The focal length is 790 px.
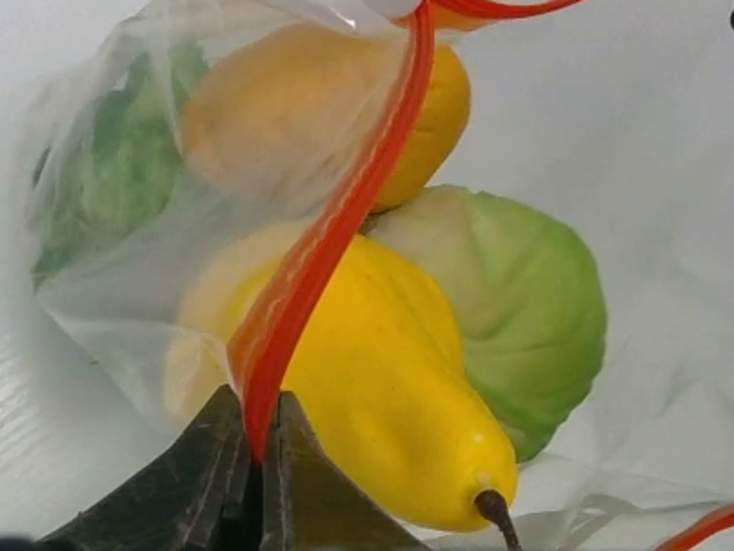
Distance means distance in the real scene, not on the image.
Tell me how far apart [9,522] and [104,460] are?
0.147ft

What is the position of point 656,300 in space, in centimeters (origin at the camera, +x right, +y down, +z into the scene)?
(17.1, 1.6, 48.7)

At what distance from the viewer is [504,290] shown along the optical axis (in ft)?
0.781

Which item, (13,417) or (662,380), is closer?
(13,417)

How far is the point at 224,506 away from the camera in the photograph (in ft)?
0.291

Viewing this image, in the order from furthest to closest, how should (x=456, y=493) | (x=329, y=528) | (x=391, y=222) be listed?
(x=391, y=222), (x=456, y=493), (x=329, y=528)

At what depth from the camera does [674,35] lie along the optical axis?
21.59 inches

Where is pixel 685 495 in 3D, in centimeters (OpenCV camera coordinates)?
(17.9, 12.5, 45.8)

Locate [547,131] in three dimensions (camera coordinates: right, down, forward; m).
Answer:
(0.105, -0.084, 0.479)

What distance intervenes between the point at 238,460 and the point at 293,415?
17 mm

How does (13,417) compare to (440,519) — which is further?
(13,417)

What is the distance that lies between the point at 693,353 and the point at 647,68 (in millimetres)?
184

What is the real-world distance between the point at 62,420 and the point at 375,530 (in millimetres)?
277

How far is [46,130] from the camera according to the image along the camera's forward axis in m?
0.349

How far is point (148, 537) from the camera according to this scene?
0.075m

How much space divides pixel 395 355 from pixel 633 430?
324mm

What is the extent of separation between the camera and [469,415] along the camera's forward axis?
0.161 metres

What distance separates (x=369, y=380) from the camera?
0.557 feet

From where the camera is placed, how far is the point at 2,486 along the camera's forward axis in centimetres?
30.5

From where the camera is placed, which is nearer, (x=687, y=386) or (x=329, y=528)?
(x=329, y=528)

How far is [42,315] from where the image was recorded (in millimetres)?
328

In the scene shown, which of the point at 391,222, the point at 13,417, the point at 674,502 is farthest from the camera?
the point at 674,502

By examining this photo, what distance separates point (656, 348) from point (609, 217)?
0.268 ft
